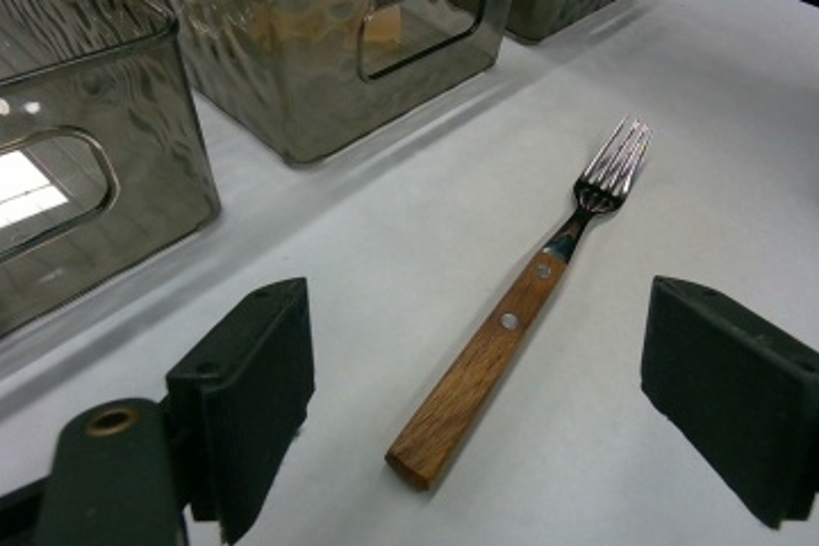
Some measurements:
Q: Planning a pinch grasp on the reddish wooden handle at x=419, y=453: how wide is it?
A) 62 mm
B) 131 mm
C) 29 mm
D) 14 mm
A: D
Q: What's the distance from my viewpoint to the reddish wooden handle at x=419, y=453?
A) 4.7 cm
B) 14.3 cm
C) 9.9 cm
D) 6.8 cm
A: B
